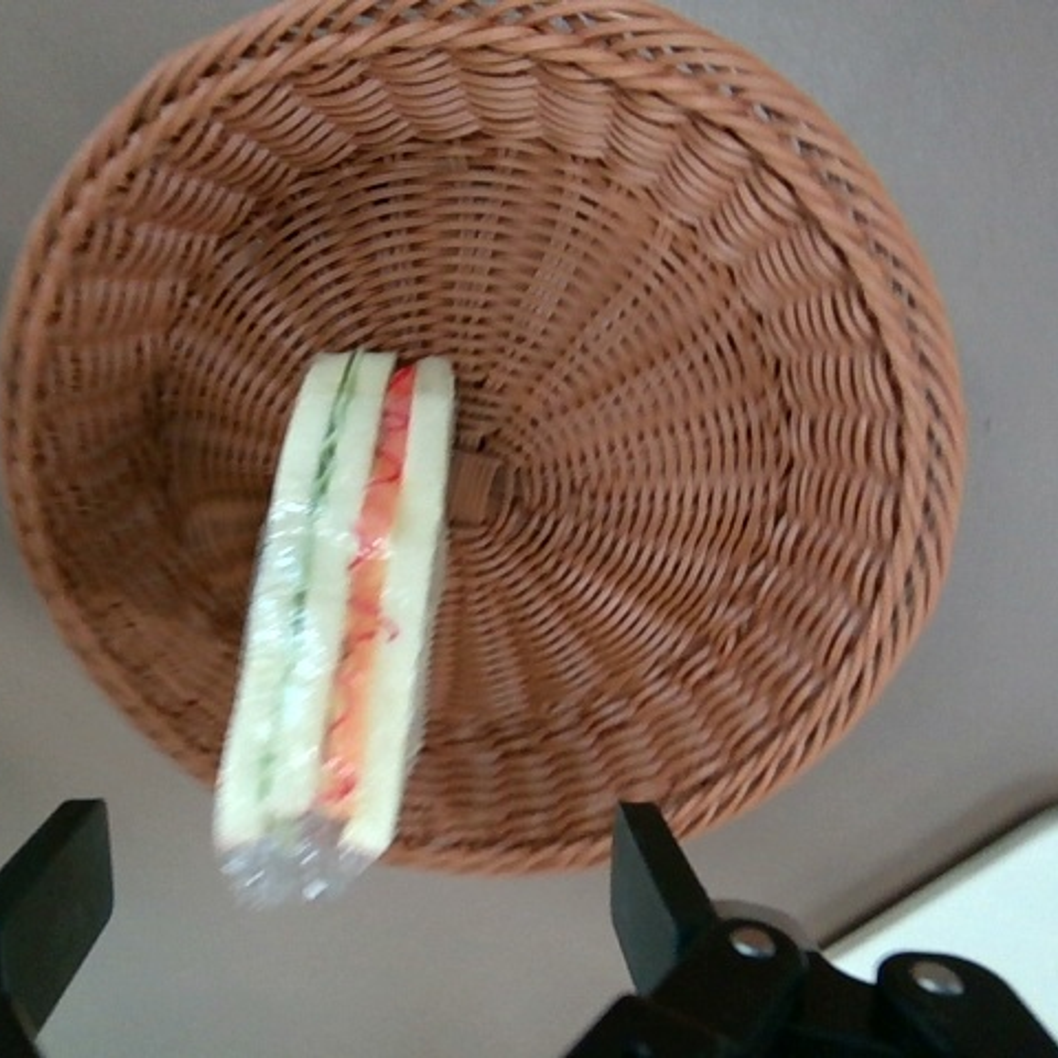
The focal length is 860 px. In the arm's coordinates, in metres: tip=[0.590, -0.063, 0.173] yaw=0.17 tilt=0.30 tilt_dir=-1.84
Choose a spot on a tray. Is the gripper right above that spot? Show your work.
Tray: at (1030, 926)
Going straight down, the gripper lands at: (428, 585)
Offset right in the picture: about 0.253 m
Offset up in the picture: about -0.194 m
Picture right, in the arm's axes = (cos(yaw), sin(yaw)) = (cos(0.17), sin(0.17)) = (0.986, 0.169)
Picture up, in the arm's axes = (-sin(yaw), cos(yaw)) = (-0.169, 0.986)
Move = offset right * picture right + offset up * picture up = 0.253 * (0.986, 0.169) + (-0.194) * (-0.169, 0.986) = (0.282, -0.149) m
New position = tip + move = (0.590, -0.063) + (0.282, -0.149) = (0.872, -0.212) m
Distance to move = sqrt(0.282^2 + (-0.149)^2) = 0.319 m
Lined up (within 0.02 m)? 0.319 >= 0.02, so no
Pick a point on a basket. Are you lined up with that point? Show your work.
Basket: at (693, 419)
Going straight down, the gripper lands at: (428, 585)
Offset right in the picture: about 0.081 m
Offset up in the picture: about 0.034 m
Picture right, in the arm's axes = (cos(yaw), sin(yaw)) = (cos(0.17), sin(0.17)) = (0.986, 0.169)
Picture up, in the arm's axes = (-sin(yaw), cos(yaw)) = (-0.169, 0.986)
Move = offset right * picture right + offset up * picture up = 0.081 * (0.986, 0.169) + 0.034 * (-0.169, 0.986) = (0.074, 0.047) m
New position = tip + move = (0.590, -0.063) + (0.074, 0.047) = (0.664, -0.016) m
Distance to move = sqrt(0.074^2 + 0.047^2) = 0.088 m
Lined up (within 0.02 m)? 0.088 >= 0.02, so no
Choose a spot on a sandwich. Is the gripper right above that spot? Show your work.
Sandwich: at (344, 629)
Going straight down, the gripper lands at: (428, 585)
Offset right in the picture: about -0.022 m
Offset up in the picture: about -0.008 m
Picture right, in the arm's axes = (cos(yaw), sin(yaw)) = (cos(0.17), sin(0.17)) = (0.986, 0.169)
Picture up, in the arm's axes = (-sin(yaw), cos(yaw)) = (-0.169, 0.986)
Move = offset right * picture right + offset up * picture up = -0.022 * (0.986, 0.169) + (-0.008) * (-0.169, 0.986) = (-0.020, -0.012) m
New position = tip + move = (0.590, -0.063) + (-0.020, -0.012) = (0.570, -0.075) m
Distance to move = sqrt((-0.020)^2 + (-0.012)^2) = 0.023 m
Lined up (within 0.02 m)? 0.023 >= 0.02, so no
